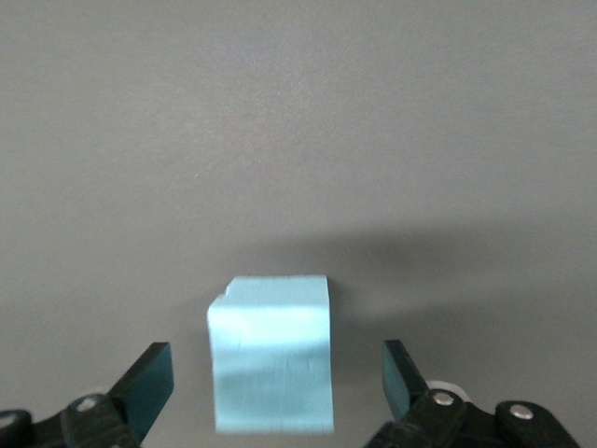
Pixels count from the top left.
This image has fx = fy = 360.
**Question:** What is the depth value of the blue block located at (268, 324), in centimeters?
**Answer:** 16.2 cm.

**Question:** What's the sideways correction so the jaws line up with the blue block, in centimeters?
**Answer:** 0.5 cm left.

